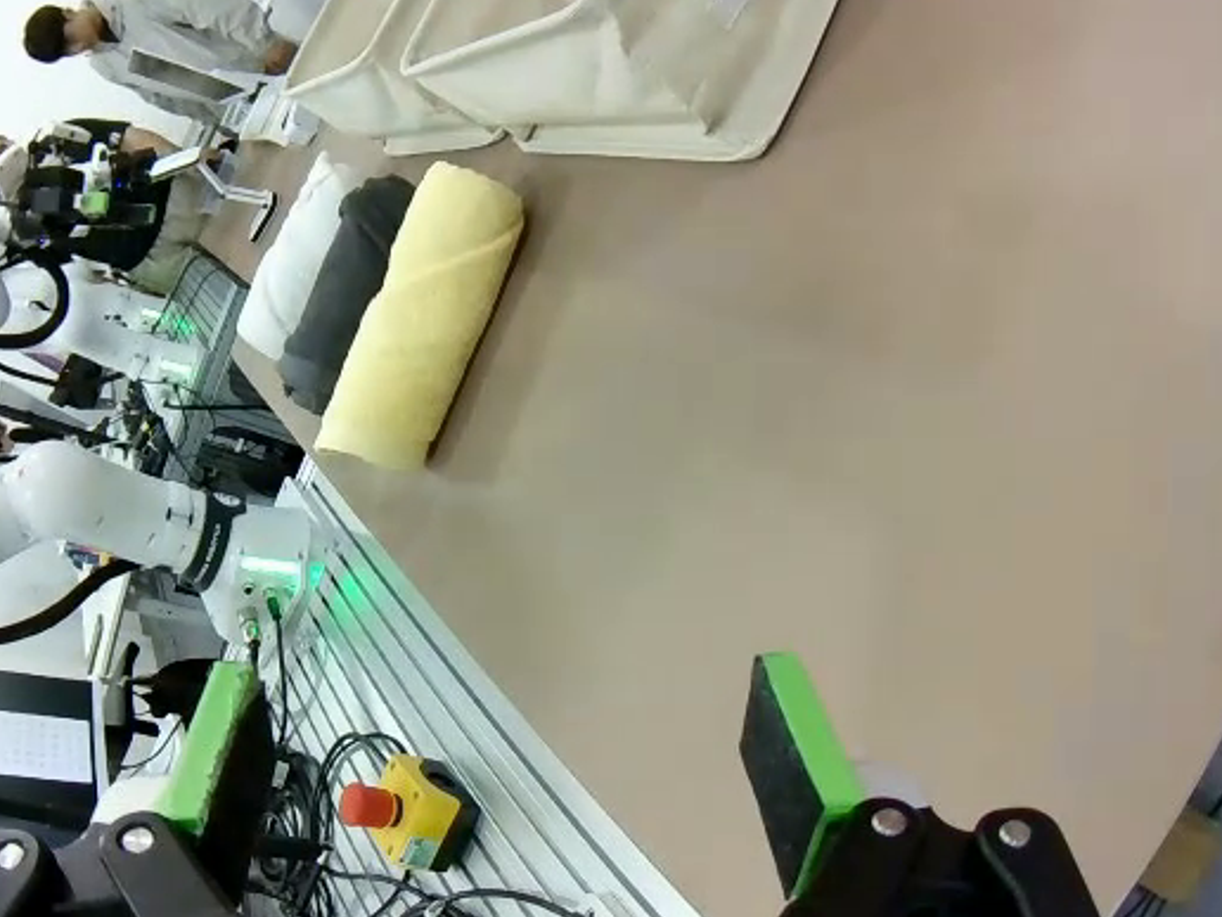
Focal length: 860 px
**In the real world, how wide is the yellow towel located at [422, 311] (millimeters)? A rough figure will do.**
80 mm

**The yellow towel located at [422, 311] — how long is it (millimeters)? A rough figure will do.**
209 mm

**Do you think the yellow towel located at [422, 311] or the red stop button located at [401, 806] is closer to the camera?**
the yellow towel

